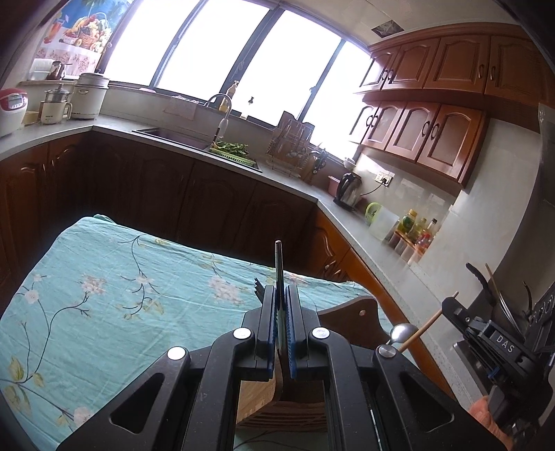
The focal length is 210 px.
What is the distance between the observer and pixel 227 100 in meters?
1.344

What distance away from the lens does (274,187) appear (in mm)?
1183

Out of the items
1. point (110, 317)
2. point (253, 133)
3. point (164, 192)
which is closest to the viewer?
point (110, 317)

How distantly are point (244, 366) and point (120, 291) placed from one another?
0.892 feet

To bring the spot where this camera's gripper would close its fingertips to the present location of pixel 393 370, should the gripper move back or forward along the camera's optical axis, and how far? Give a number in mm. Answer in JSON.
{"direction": "back", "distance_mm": 73}

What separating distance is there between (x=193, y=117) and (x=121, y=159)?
742 millimetres

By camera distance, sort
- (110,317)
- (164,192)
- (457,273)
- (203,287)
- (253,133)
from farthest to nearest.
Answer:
1. (253,133)
2. (164,192)
3. (457,273)
4. (203,287)
5. (110,317)

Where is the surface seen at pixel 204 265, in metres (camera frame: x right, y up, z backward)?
(-0.136, -0.050, -0.381)

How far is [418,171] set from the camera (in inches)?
45.64

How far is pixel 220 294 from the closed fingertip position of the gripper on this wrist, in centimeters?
23.3

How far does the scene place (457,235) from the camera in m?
0.727

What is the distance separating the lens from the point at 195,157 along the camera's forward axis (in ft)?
3.288

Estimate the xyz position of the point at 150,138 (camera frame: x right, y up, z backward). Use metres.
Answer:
(-0.670, 0.520, -0.899)

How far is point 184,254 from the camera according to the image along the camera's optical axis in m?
0.379

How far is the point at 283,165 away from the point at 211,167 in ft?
2.247

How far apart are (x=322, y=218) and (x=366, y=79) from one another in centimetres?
140.2

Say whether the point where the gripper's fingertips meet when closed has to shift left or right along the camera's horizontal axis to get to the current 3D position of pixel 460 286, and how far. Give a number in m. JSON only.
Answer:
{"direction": "right", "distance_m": 0.765}

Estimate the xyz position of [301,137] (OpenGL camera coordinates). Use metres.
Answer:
(0.174, 0.781, -1.539)

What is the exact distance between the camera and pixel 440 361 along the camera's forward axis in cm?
37.7

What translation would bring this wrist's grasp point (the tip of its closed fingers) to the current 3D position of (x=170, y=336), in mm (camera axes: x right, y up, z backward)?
(-136, -89, -98)

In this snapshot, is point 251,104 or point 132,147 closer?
point 132,147

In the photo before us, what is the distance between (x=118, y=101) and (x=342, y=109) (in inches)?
77.38

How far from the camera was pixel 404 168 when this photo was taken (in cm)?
131.8

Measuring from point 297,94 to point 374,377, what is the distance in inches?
71.62

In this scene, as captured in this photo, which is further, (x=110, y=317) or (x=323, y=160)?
(x=323, y=160)

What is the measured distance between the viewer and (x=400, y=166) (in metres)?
1.355

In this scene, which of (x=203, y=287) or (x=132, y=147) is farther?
(x=132, y=147)
